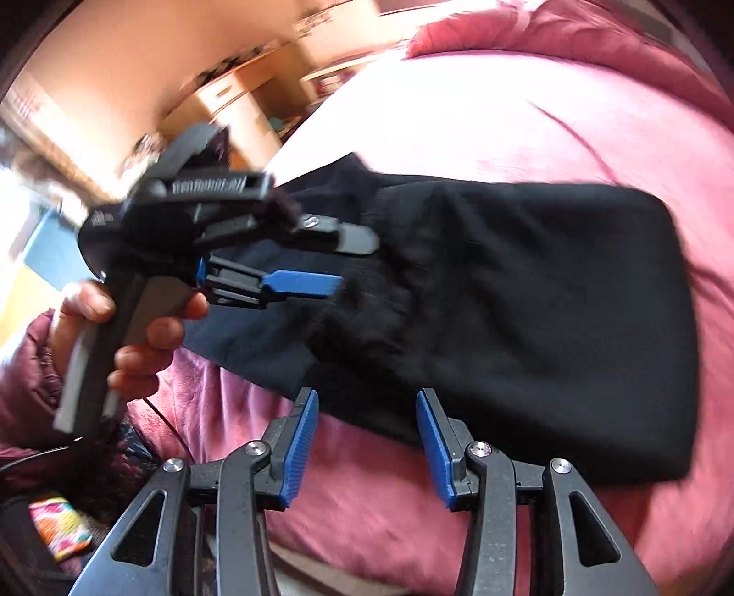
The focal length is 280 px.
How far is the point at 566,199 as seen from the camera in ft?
0.47

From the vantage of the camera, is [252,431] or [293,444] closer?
[293,444]

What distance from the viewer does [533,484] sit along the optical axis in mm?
61

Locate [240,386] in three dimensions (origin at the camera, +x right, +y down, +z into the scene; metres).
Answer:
(-0.088, 0.048, 0.186)

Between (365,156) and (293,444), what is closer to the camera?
(293,444)

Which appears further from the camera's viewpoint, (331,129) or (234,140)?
(234,140)

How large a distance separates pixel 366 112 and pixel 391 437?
0.47 metres

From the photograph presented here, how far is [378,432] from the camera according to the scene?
13.6 cm

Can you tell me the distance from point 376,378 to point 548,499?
0.10m

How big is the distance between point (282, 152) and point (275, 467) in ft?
1.62

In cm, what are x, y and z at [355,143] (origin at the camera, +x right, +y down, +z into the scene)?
(-1.1, -22.4, 31.1)

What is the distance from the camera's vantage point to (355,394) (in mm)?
150

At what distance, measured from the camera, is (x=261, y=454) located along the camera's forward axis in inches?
2.84

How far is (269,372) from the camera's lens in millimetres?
177

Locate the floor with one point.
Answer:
(323, 577)

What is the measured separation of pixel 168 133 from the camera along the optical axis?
109.1 centimetres

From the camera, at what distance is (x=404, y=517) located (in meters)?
0.11

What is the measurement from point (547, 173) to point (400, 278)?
0.17 m

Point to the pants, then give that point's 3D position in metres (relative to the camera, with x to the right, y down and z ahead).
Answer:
[528, 312], at (0.087, -0.004, 0.133)
